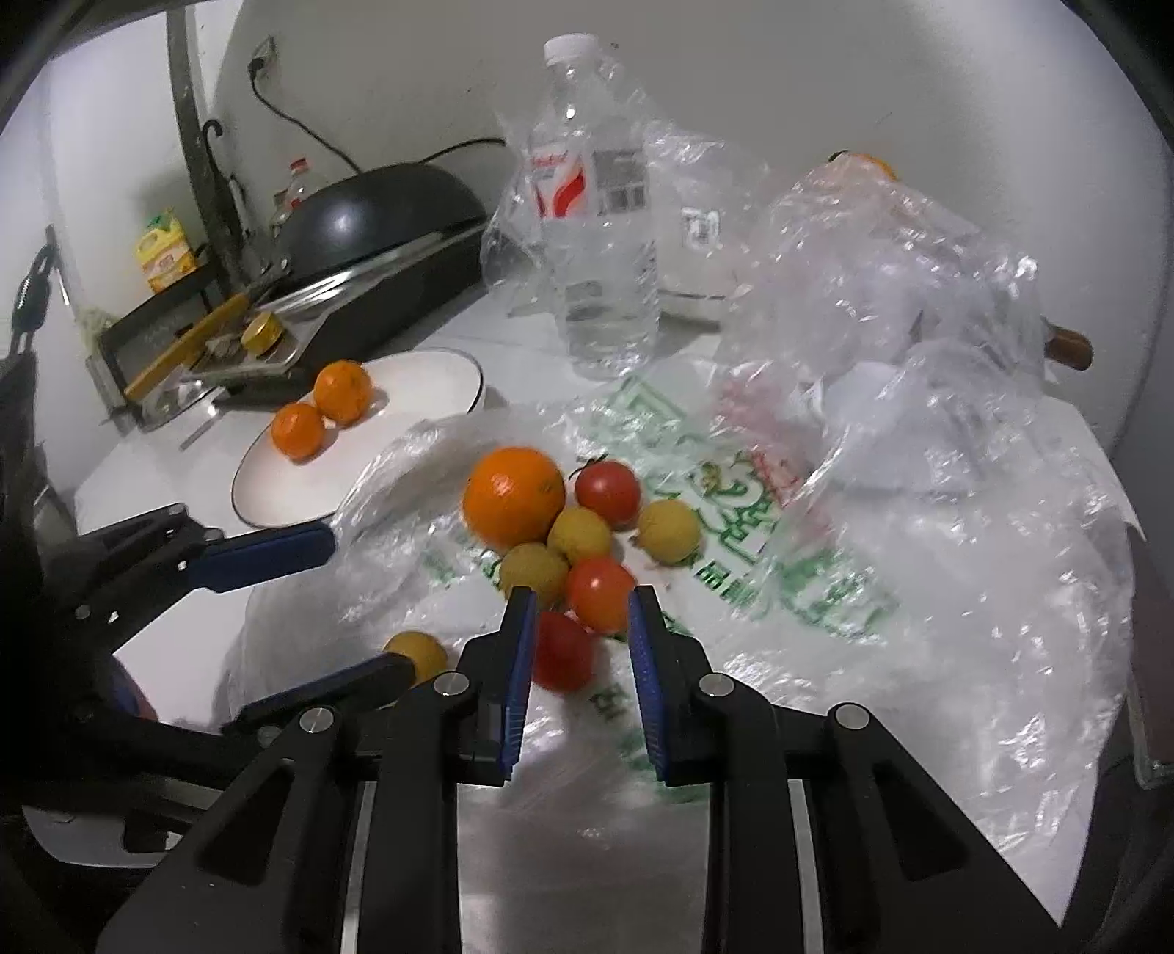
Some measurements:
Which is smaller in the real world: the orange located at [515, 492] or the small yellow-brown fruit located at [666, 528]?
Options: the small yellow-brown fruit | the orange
the small yellow-brown fruit
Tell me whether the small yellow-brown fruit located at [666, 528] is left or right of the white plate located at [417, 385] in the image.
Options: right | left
right
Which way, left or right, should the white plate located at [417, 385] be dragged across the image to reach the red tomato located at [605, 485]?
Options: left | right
right
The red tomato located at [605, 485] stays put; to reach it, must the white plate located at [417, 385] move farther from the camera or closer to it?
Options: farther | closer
closer
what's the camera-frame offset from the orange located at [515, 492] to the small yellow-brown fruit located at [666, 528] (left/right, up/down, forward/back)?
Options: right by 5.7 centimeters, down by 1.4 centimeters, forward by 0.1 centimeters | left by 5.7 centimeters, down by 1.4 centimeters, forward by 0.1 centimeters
right by 5.7 centimeters, down by 1.4 centimeters, forward by 0.1 centimeters
